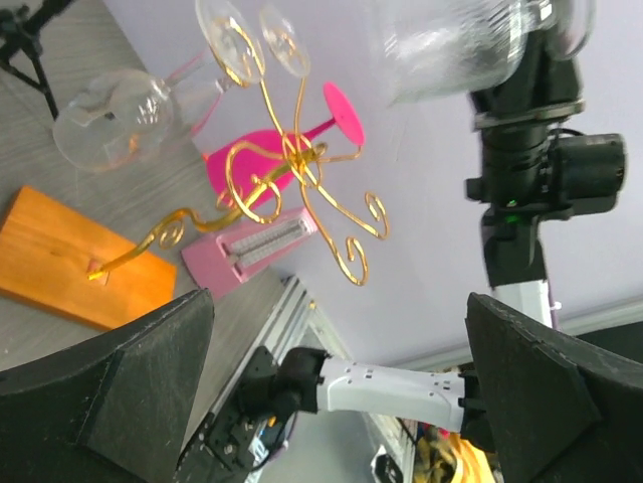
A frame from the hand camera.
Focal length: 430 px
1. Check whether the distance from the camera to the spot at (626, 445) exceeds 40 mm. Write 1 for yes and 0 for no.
1
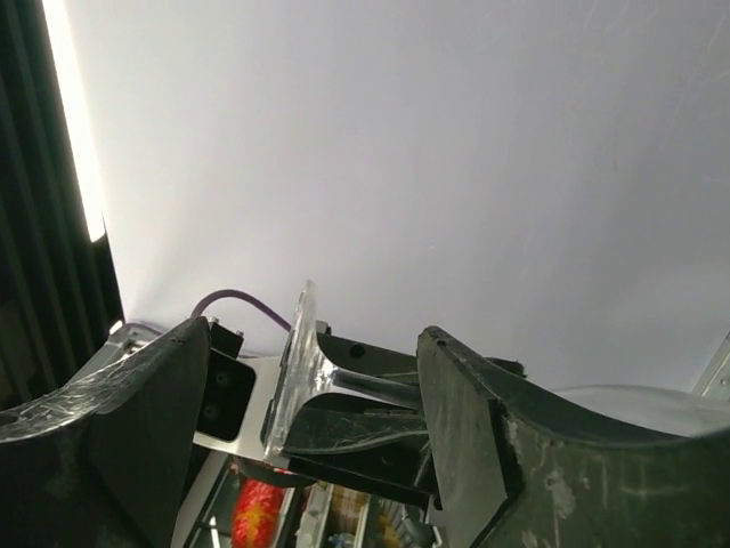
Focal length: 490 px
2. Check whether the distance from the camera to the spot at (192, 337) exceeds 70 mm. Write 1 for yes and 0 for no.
1
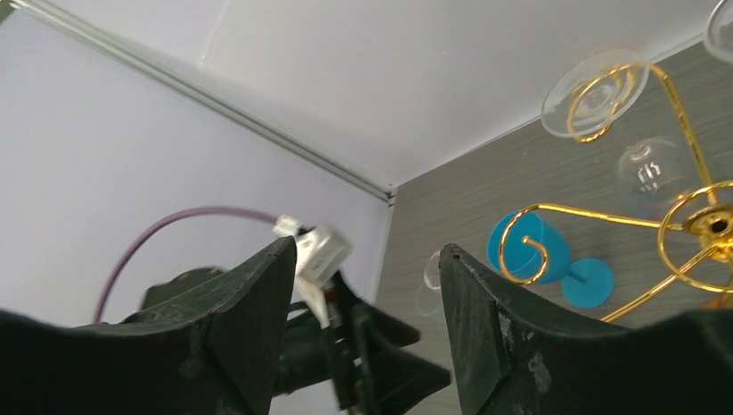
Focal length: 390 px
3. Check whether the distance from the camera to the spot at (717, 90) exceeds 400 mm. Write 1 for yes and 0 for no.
1
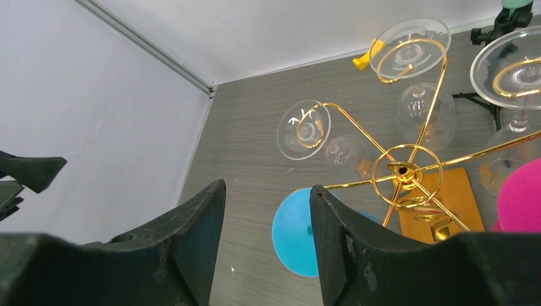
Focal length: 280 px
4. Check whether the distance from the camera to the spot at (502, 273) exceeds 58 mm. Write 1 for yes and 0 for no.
0
